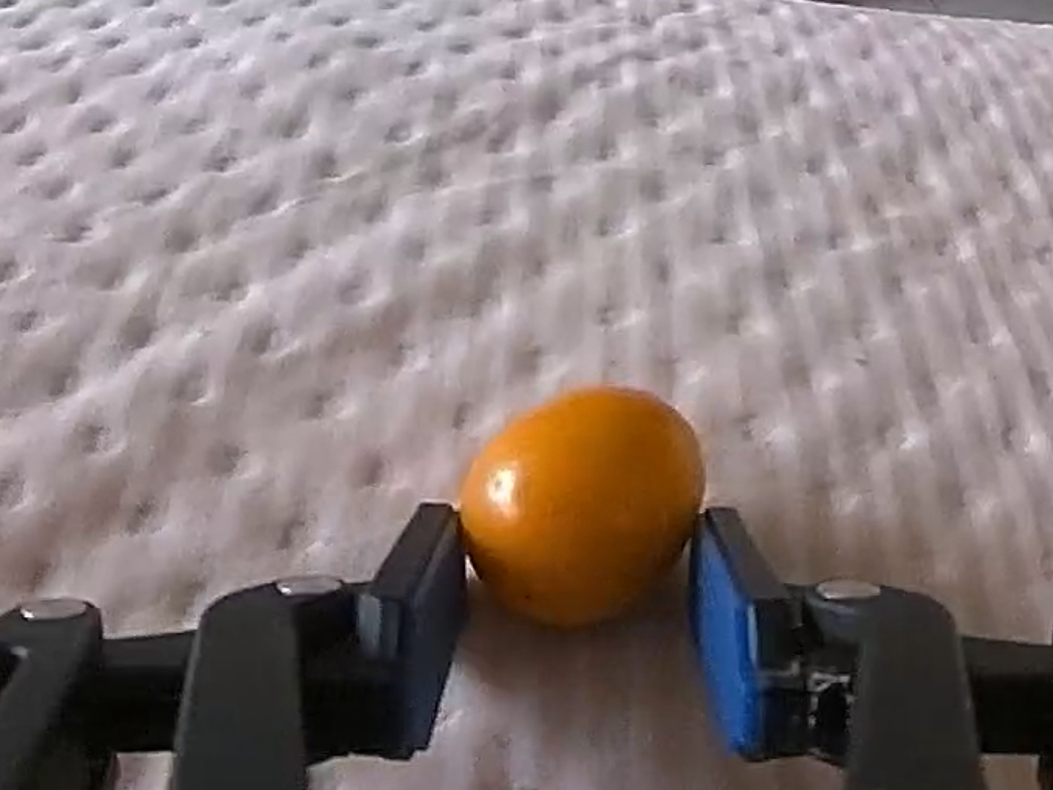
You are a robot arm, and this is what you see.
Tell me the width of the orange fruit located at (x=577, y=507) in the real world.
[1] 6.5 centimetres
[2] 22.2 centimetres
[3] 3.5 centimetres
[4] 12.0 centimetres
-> [3] 3.5 centimetres
